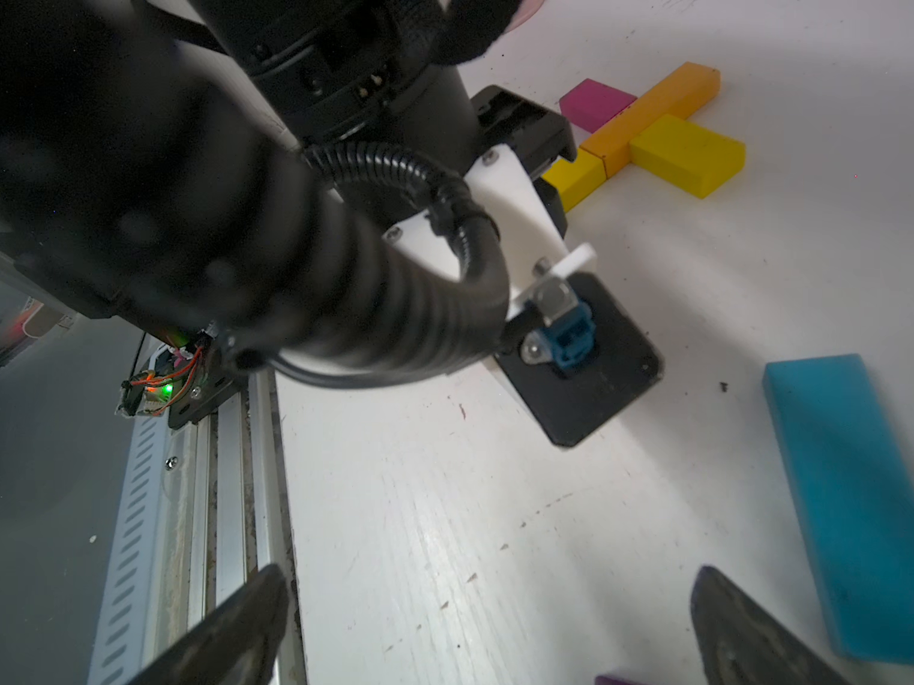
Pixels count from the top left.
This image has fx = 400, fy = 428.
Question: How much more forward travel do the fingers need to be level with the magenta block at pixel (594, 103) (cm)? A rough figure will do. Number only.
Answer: 28

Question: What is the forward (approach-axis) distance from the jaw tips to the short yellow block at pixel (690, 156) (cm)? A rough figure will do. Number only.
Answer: 19

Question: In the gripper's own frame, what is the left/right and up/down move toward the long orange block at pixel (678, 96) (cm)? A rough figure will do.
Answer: right 13 and up 11

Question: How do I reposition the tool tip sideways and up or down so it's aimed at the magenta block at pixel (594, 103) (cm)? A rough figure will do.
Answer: right 8 and up 11

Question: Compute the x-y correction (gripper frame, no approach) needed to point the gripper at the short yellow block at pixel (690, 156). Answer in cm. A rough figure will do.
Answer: right 12 and up 8

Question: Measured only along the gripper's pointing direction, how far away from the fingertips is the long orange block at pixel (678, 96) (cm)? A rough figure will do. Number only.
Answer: 24

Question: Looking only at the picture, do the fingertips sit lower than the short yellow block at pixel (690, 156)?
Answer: yes

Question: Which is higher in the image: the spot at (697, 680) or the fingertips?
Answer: the fingertips

